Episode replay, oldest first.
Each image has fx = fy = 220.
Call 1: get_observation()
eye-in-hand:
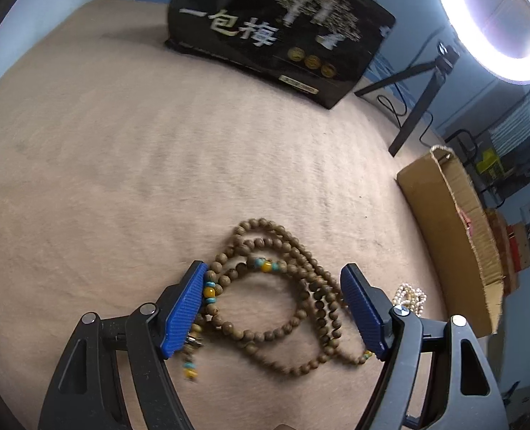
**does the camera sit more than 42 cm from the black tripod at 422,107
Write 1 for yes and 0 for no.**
0

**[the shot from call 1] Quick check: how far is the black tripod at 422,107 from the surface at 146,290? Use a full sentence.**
The direct distance between the black tripod at 422,107 and the surface at 146,290 works out to 37.0 cm.

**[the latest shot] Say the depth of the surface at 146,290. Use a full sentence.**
The range from the camera to the surface at 146,290 is 10.0 cm.

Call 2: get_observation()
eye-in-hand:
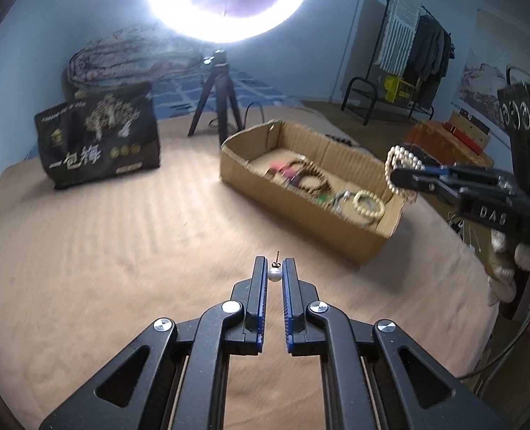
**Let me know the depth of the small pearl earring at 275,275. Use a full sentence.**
The distance from the camera to the small pearl earring at 275,275 comes out to 11.9 cm.

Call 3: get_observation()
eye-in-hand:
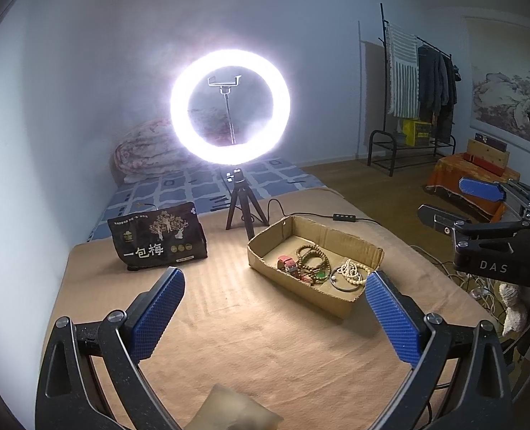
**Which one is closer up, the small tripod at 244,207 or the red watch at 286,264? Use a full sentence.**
Of the small tripod at 244,207 and the red watch at 286,264, the camera is closer to the red watch.

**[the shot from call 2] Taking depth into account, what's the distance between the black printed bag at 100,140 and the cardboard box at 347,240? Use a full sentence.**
The distance separating the black printed bag at 100,140 and the cardboard box at 347,240 is roughly 39.5 cm.

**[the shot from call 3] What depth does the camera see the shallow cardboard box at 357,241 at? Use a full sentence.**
Seen from the camera, the shallow cardboard box at 357,241 lies at a depth of 45.7 cm.

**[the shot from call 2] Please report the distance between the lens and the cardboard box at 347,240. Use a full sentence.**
The z-distance from the camera to the cardboard box at 347,240 is 24.7 cm.

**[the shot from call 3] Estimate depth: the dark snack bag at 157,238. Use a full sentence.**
The camera sees the dark snack bag at 157,238 at a depth of 48.7 cm.

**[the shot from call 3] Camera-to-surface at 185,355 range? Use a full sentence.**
From the lens, the surface at 185,355 is about 30.7 cm away.

